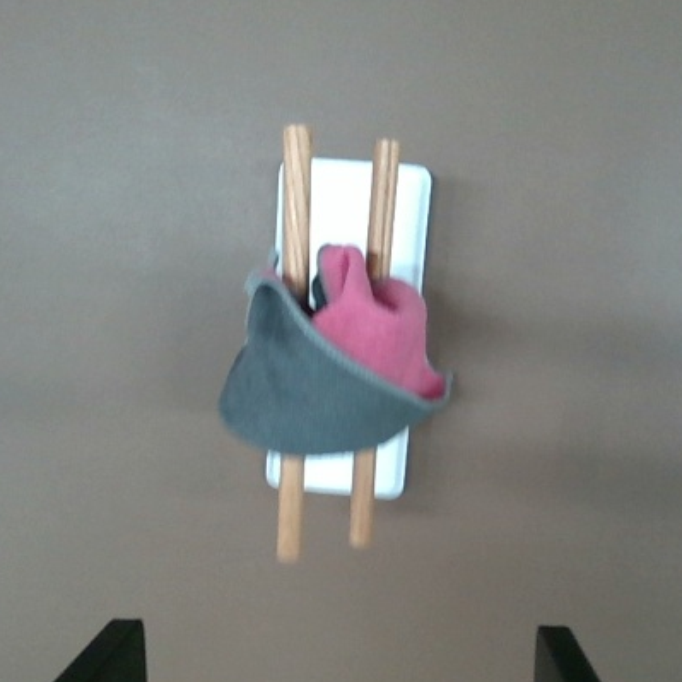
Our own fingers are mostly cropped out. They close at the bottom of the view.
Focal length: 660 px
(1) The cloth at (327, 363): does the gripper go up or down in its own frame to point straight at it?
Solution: up
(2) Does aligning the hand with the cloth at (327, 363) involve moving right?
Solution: no
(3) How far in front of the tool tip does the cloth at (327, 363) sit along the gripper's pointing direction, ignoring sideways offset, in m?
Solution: 0.175 metres
